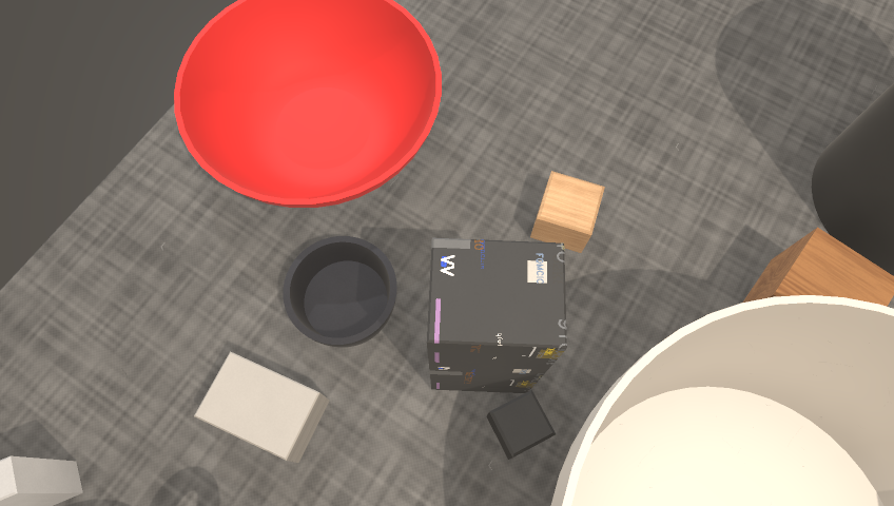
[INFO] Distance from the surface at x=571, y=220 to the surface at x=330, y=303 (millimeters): 133
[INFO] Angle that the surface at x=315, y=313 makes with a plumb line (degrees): 90
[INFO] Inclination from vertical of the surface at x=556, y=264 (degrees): 90
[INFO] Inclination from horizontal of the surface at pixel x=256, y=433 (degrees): 0
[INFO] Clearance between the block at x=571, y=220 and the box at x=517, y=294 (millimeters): 45
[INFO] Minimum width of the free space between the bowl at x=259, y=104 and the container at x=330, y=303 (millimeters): 16
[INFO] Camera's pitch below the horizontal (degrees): 70
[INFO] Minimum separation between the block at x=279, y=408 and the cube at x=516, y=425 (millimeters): 79
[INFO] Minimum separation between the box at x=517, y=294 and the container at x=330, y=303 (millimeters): 19
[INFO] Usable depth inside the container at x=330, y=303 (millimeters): 20
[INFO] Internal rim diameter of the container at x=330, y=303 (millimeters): 50
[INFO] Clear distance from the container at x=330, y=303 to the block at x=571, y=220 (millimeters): 78
